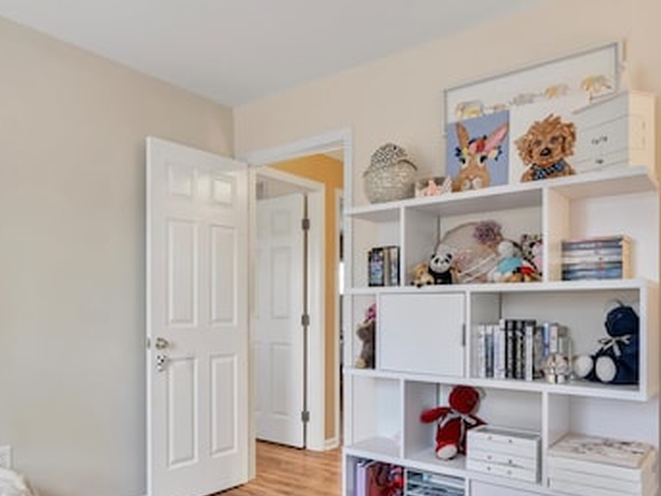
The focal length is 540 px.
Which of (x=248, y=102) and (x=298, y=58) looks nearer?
(x=298, y=58)

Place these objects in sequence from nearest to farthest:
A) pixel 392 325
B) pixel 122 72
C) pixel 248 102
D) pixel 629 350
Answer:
pixel 629 350 < pixel 392 325 < pixel 122 72 < pixel 248 102

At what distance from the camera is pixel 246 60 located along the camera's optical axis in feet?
9.62

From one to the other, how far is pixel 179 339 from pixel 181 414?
1.37ft

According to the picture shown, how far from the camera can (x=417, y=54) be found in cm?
288

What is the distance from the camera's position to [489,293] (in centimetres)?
239

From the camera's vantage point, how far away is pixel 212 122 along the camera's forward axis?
342 centimetres

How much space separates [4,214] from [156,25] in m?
1.10

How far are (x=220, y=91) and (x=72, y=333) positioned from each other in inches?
65.6

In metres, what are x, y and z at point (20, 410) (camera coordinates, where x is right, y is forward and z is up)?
(-1.41, 2.22, -0.73)

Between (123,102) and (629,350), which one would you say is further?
(123,102)

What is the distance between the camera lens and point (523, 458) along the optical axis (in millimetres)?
2085

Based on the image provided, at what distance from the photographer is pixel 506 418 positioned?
2.45 m

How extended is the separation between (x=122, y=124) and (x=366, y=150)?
1.29m

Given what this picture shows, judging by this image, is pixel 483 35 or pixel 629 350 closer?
pixel 629 350

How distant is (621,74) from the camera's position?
7.81 ft

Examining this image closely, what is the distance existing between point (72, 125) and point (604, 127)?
227cm

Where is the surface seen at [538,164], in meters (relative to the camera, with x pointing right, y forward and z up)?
(0.79, 2.34, 0.31)

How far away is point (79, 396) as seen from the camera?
248cm

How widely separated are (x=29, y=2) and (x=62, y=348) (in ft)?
5.00

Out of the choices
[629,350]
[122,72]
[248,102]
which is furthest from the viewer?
[248,102]

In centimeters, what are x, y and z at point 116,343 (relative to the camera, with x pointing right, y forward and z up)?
(-113, 269, -50)

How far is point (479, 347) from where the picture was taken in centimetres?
227
